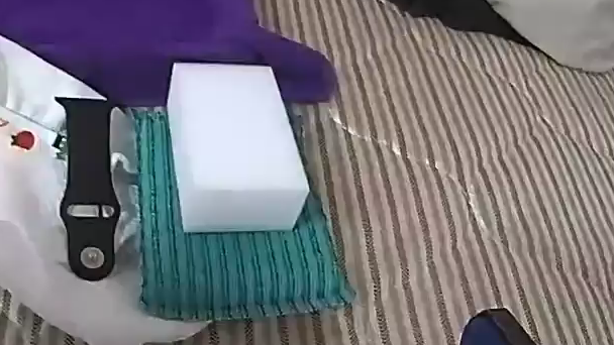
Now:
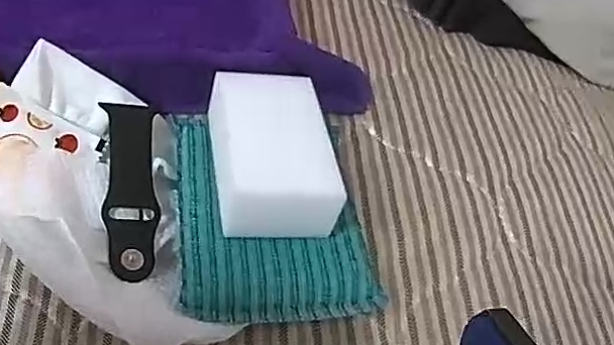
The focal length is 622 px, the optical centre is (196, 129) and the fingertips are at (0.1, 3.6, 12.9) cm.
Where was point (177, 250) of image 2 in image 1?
[137, 247]
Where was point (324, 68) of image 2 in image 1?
[287, 56]
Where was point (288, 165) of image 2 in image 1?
[249, 158]
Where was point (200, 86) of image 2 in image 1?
[159, 78]
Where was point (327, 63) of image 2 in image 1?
[290, 51]
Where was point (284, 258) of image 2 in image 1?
[247, 253]
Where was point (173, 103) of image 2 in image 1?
[132, 96]
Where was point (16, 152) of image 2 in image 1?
out of view
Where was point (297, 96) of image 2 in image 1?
[257, 85]
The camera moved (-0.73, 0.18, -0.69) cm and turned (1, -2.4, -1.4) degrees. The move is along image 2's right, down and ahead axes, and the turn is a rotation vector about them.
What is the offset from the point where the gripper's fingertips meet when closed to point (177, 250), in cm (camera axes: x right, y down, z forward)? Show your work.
Same point in image 1: (137, 247)
Lens distortion: small
Corrected for the turn = (137, 247) rotated by (-1, 2.4, 1.4) degrees = (160, 257)
Disparity in x = 160 - 177 = -17 px
Pixels from centre = 160 - 196 = -36 px
Depth = (focal length × move right - pixels from centre × move ahead) / disparity = (622 × (-0.73) - (-36) × (-0.69)) / (-17) = (-454.06 - 24.84) / (-17) = -478.9 / (-17) = 28.2 cm
Right of the camera = (x - centre x) × depth / focal length = (177 - 196) × 28.2 / 622 = -0.9 cm
Down from the camera = (y - centre y) × depth / focal length = (250 - 129) × 28.2 / 622 = 5.5 cm
From the fingertips = (right, down, depth) - fingertips = (-0.9, 5.5, 28.2) - (0.1, 3.6, 12.9) = (-1.0, 1.9, 15.3) cm
Would closing now pinch that exact spot? no
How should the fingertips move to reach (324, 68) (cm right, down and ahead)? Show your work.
Same point in image 1: (287, 56)
Lens distortion: small
Corrected for the turn = (287, 56) rotated by (-1, 2.4, 1.4) degrees = (315, 69)
Disparity in x = 315 - 324 = -9 px, too small to triangulate
Depth by eye ≈ 35.0 cm
Right of the camera = (x - centre x) × depth / focal length = (324 - 196) × 35.0 / 622 = 7.2 cm
Down from the camera = (y - centre y) × depth / focal length = (68 - 129) × 35.0 / 622 = -3.4 cm
From the fingertips = (right, down, depth) - fingertips = (7.2, -3.4, 35.0) - (0.1, 3.6, 12.9) = (7.1, -7.0, 22.1) cm
Would closing now pinch that exact spot? no
